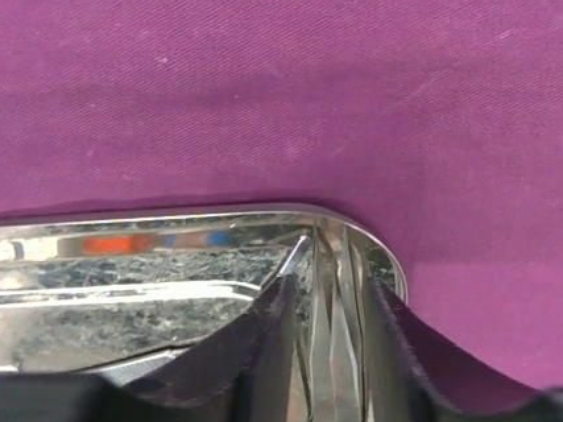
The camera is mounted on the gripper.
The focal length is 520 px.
How far back from the lens is pixel (x=87, y=367)?

~202 millimeters

Which has the larger distance to the camera, pixel (x=288, y=147) or pixel (x=53, y=313)?

pixel (x=53, y=313)

What is the depth value of pixel (x=331, y=253)?

~157 millimeters

